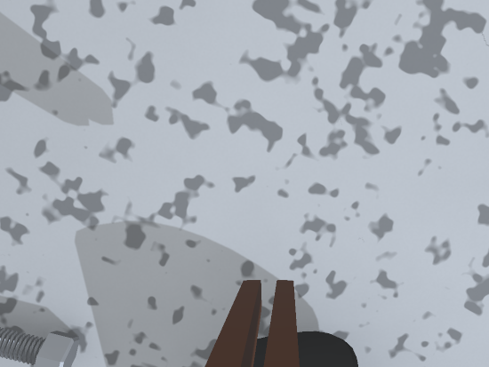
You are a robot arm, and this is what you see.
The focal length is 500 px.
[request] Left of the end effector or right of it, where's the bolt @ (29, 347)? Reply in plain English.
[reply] To center on the bolt @ (29, 347), the arm must translate left.
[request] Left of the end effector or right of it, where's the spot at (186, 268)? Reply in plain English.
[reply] To center on the spot at (186, 268), the arm must translate left.
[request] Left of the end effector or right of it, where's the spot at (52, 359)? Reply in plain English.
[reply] To center on the spot at (52, 359), the arm must translate left.
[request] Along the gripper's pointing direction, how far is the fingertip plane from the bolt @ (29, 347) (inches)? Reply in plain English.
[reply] Along the gripper's pointing direction, the bolt @ (29, 347) lies ahead of the fingertips by 0.9 inches.
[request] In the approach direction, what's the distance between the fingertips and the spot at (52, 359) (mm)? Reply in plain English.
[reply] Along where the gripper points, the separation between its tips and the spot at (52, 359) is 18 millimeters.
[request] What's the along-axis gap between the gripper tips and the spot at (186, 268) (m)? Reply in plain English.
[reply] Measured along the approach axis, the fingertips are short of the spot at (186, 268) by 0.032 meters.
